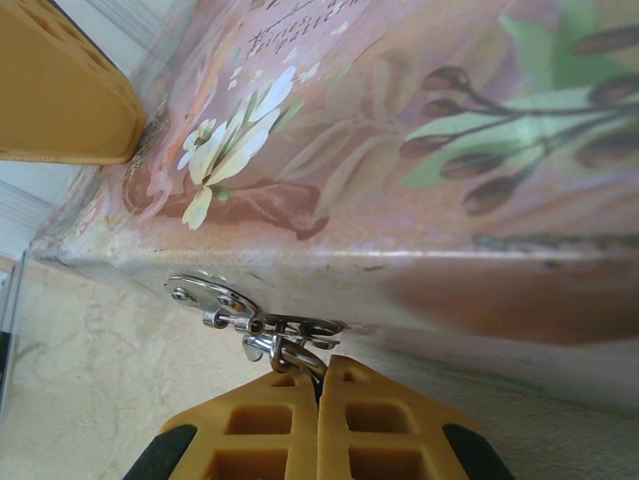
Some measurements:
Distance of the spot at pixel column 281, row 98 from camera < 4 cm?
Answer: no
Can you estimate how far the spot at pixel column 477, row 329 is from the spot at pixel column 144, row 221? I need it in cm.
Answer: roughly 6.4 cm
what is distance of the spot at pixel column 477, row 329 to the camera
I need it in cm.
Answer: roughly 4.4 cm
